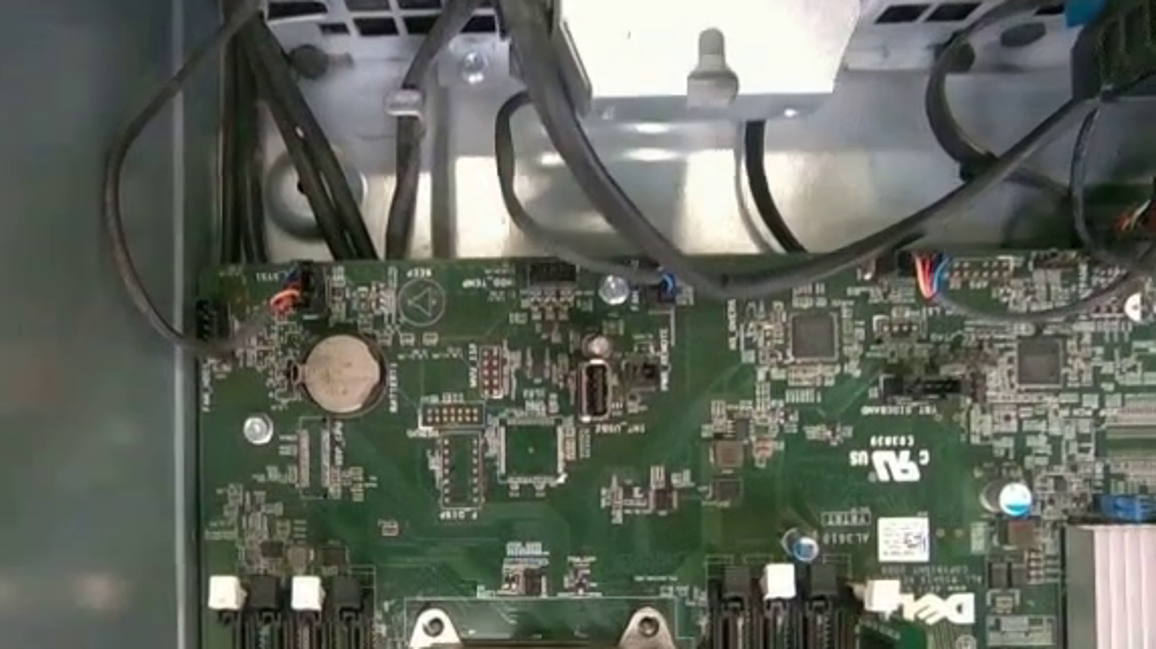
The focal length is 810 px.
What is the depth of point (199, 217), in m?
0.216
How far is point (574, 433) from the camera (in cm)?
21.0
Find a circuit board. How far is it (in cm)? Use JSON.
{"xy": [542, 447], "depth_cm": 21.0}
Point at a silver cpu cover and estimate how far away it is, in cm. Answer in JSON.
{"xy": [1108, 554], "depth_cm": 19.5}
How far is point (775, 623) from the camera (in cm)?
20.4
